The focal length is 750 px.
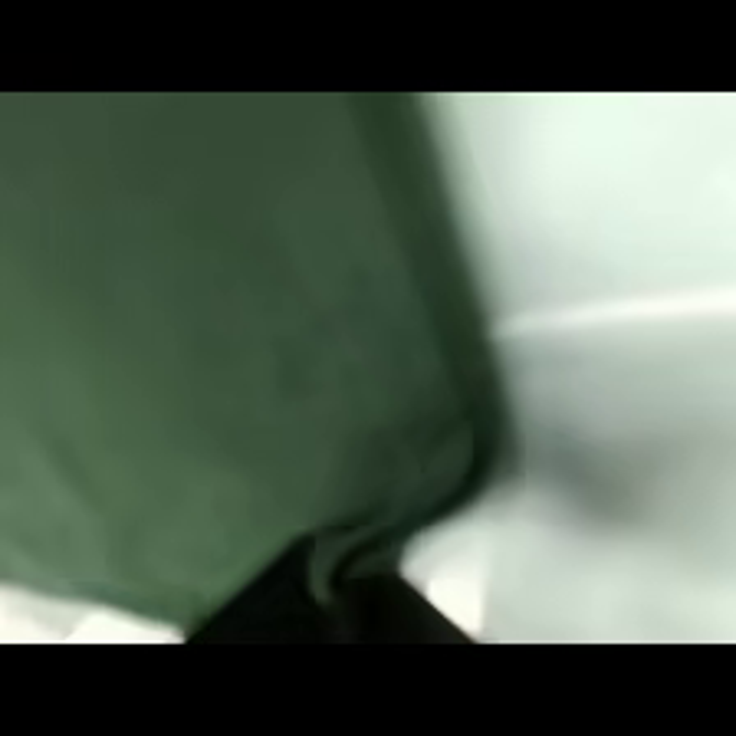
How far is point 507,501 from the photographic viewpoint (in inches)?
6.40

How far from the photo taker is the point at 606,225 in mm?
116

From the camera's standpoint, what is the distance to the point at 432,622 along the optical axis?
0.453 feet

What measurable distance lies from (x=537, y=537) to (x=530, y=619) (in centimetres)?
2.8

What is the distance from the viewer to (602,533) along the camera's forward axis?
0.155 meters

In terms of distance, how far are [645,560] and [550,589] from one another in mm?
25

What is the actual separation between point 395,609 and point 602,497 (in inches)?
1.83

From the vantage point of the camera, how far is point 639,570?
0.156 meters

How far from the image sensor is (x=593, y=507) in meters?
0.152

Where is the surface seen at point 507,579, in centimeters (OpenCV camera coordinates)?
(4.4, 4.0, 17.7)

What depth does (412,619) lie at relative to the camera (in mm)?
140

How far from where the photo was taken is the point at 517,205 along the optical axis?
0.396 ft

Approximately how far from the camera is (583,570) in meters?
0.163

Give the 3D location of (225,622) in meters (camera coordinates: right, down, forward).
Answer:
(-0.017, 0.039, 0.136)

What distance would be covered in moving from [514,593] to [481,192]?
99 millimetres

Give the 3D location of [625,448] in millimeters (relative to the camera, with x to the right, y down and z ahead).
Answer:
(56, 7, 139)

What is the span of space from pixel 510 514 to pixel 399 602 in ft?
0.113
